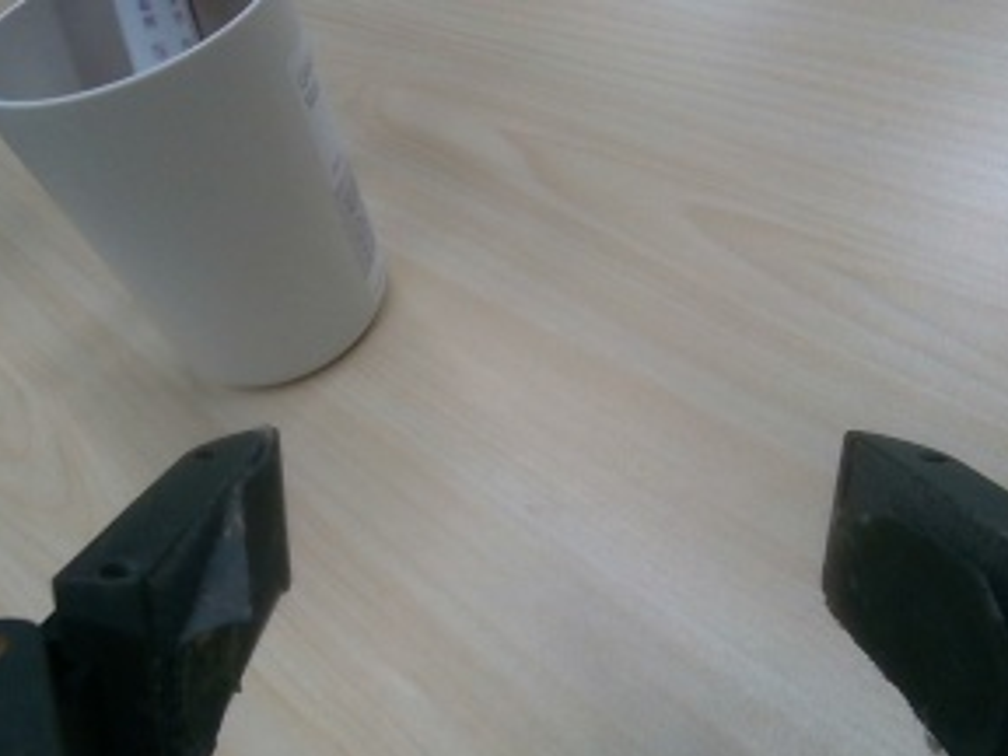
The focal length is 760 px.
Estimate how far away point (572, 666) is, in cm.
16.5
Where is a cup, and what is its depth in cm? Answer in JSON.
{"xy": [183, 155], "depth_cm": 16.2}
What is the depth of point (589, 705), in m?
0.16
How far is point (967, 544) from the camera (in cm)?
7.4
